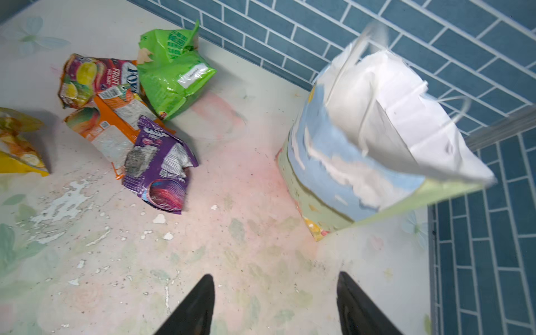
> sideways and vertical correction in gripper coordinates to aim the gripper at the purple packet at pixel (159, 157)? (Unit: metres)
Left: 0.211m and down: 0.044m
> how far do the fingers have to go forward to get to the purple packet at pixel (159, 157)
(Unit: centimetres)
26.3cm
